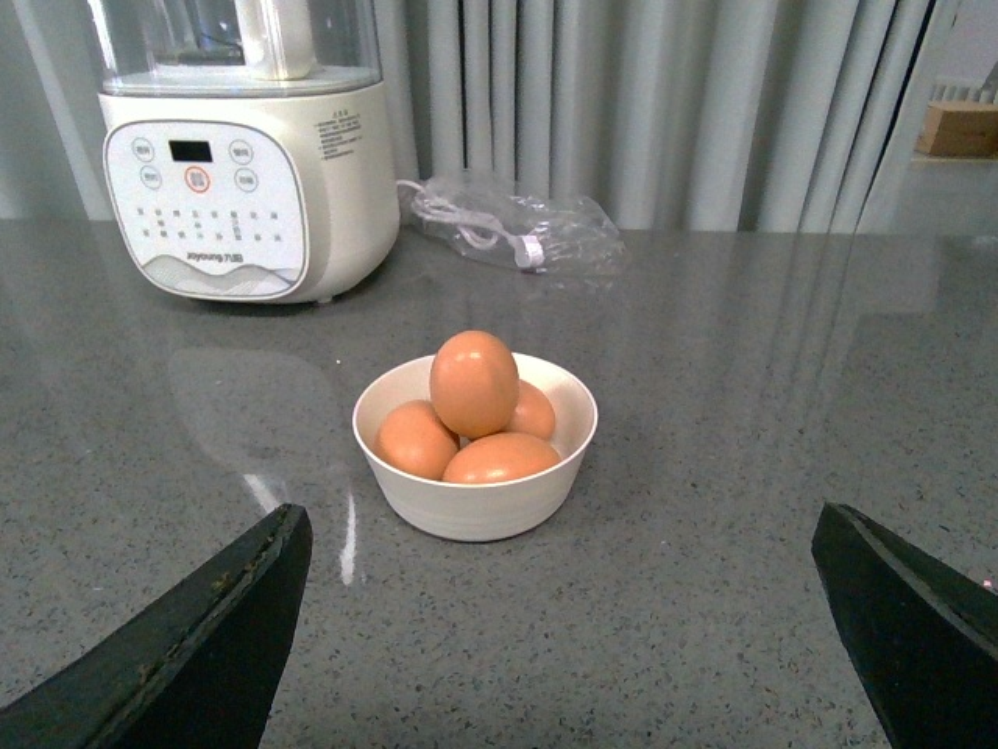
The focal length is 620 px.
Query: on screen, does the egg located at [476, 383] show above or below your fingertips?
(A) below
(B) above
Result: B
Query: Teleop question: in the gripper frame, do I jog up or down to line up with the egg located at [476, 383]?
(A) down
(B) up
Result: A
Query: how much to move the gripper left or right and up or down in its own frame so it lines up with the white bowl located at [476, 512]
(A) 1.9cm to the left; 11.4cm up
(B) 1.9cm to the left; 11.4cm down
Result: B
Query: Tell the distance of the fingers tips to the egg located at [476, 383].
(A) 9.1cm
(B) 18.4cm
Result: B
